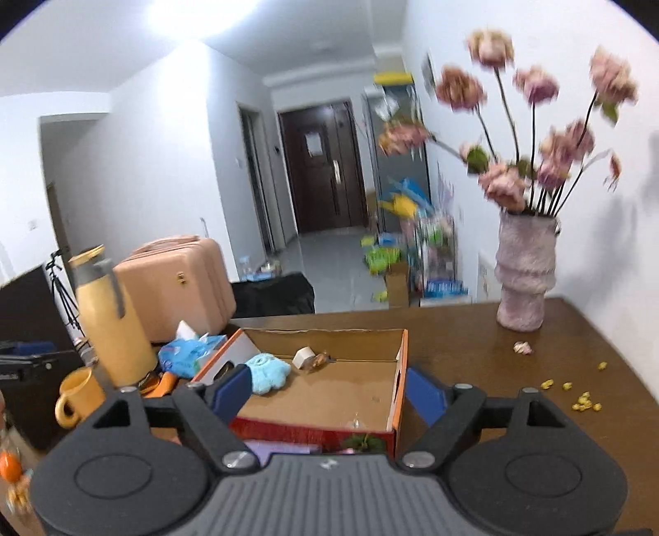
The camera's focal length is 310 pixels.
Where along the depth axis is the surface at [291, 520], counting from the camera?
Around 4 centimeters.
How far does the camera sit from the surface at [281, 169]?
Around 446 centimeters.
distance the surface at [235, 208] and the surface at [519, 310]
Around 303 centimeters.
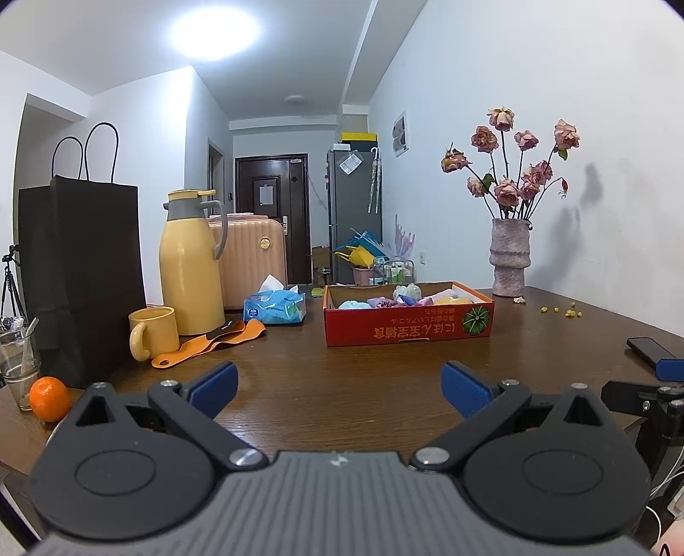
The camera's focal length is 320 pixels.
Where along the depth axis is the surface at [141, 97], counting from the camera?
Around 241 centimeters.
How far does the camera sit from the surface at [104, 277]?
Around 44 centimeters.
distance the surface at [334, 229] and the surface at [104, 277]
Around 309 centimeters.
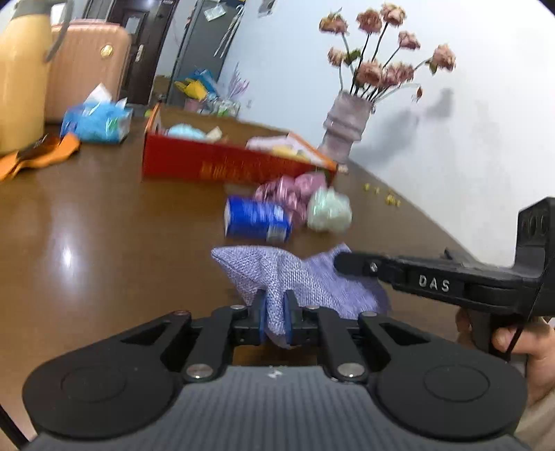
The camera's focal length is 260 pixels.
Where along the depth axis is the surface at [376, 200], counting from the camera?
Around 64 centimeters.
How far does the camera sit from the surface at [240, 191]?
Around 39 centimeters.
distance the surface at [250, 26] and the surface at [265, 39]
Around 54 centimeters.
